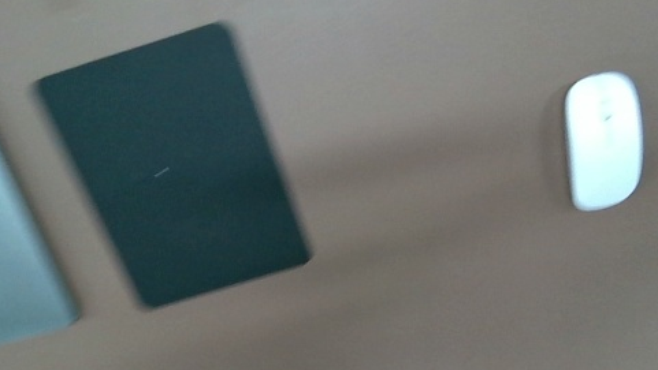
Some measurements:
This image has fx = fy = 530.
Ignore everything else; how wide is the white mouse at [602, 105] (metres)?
Looks like 0.064 metres.
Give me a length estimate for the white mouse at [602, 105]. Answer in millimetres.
113 millimetres.
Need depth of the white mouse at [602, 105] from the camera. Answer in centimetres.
Roughly 43.0 centimetres.
